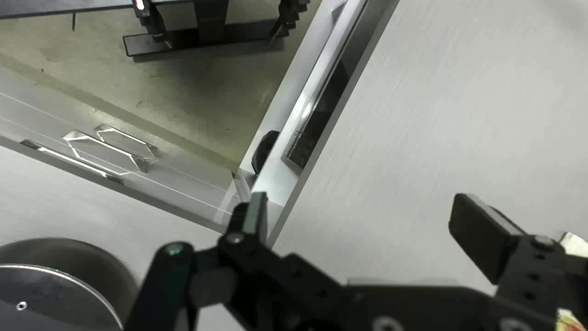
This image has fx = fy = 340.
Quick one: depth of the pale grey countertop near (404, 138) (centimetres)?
roughly 52.5cm
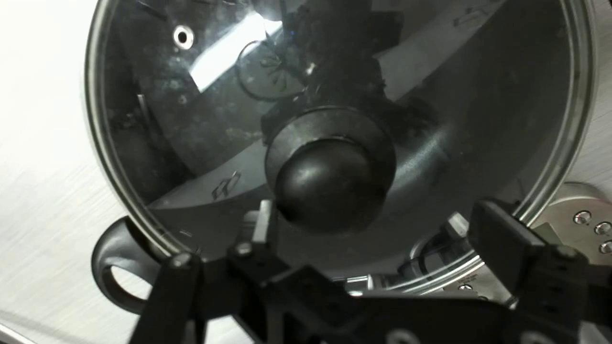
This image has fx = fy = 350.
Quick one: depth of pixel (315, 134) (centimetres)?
roughly 15.5cm
